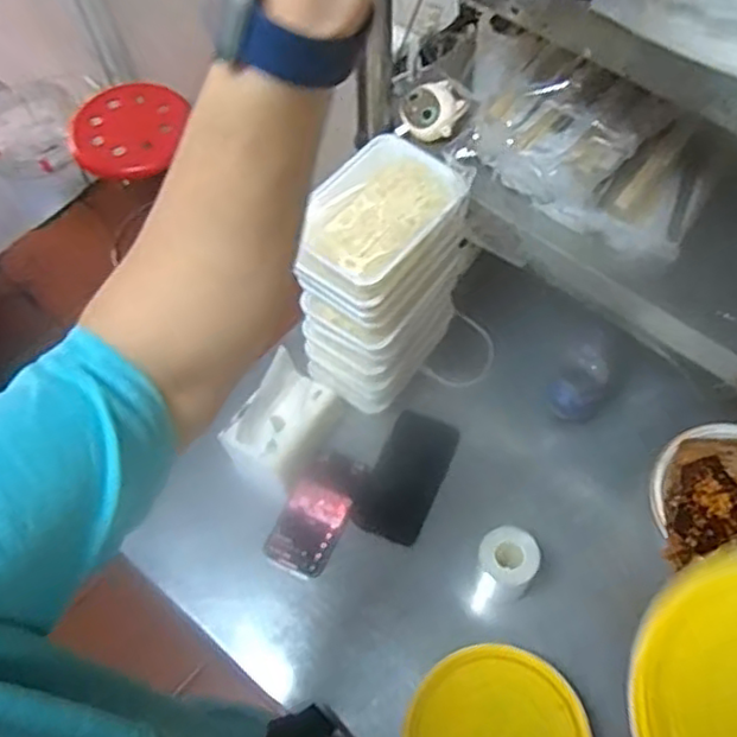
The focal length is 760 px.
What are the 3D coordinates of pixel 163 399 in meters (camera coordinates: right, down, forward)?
(-0.104, 0.016, 0.387)

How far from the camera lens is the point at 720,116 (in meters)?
0.529

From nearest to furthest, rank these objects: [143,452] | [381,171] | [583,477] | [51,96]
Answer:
[143,452] < [381,171] < [583,477] < [51,96]

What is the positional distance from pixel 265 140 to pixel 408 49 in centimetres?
88.9

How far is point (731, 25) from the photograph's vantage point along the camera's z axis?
0.461m

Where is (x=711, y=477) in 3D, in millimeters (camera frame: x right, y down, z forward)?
(372, 118, 808)

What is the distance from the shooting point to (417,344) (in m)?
0.876

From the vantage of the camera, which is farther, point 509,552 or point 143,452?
point 509,552

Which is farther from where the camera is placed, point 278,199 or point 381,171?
point 381,171

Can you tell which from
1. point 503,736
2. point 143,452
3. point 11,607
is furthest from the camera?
point 503,736

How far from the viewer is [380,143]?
0.768 metres

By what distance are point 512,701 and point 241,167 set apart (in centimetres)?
57.2

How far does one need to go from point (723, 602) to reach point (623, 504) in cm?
44.1

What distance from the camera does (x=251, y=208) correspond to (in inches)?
12.74

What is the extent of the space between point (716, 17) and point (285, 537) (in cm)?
63.3

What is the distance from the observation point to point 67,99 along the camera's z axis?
2.334 m

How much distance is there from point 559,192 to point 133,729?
0.576 m

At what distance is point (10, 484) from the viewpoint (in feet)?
1.042

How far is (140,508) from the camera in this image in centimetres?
39.8

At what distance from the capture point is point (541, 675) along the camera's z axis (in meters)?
0.690

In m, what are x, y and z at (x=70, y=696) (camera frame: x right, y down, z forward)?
(-0.127, 0.140, 0.323)

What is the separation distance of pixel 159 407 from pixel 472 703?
0.478 m
